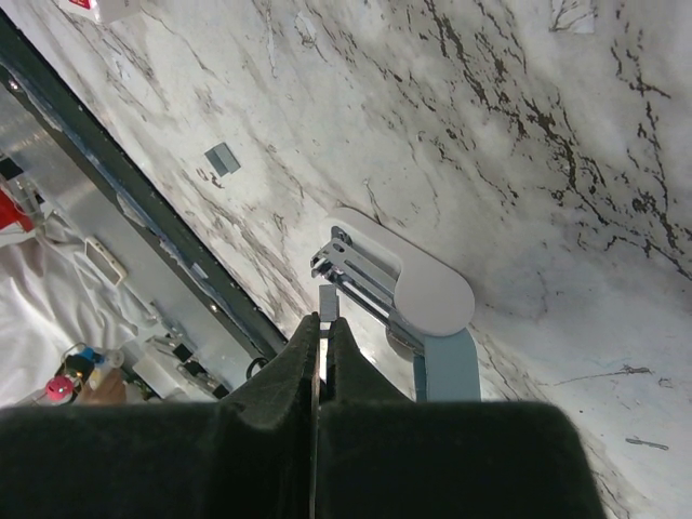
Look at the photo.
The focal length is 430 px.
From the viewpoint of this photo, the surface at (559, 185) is 3.8 in away.
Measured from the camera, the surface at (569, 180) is 3.7 in away.
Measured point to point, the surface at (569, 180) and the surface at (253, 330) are 12.9 in apart.
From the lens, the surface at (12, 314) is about 36.5 in away.
